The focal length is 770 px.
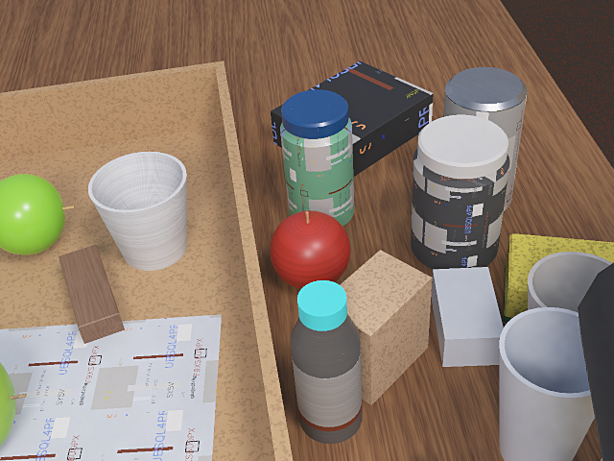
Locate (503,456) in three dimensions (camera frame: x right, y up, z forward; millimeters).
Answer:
(130, -150, 514)

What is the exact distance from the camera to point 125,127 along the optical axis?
811mm

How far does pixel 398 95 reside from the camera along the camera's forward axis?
0.783 m

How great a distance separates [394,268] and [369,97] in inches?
11.31

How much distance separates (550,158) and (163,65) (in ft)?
1.556

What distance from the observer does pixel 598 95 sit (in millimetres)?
2363

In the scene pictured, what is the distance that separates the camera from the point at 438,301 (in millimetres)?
583

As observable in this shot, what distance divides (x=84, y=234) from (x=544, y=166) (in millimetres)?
442

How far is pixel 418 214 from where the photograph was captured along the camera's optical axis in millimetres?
623

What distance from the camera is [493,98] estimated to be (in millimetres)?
620

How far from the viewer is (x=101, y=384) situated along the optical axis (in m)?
0.579

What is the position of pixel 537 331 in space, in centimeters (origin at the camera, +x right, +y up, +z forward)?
(14.4, -6.3, 48.4)

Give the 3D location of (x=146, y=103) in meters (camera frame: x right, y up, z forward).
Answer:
(-0.167, 0.132, 0.797)

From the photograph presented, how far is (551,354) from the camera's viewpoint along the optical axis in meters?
0.495

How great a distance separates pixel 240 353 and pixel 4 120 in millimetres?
382

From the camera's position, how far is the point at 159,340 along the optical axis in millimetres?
608

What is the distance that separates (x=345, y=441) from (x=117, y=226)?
0.829 ft

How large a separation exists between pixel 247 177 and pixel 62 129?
0.207 meters
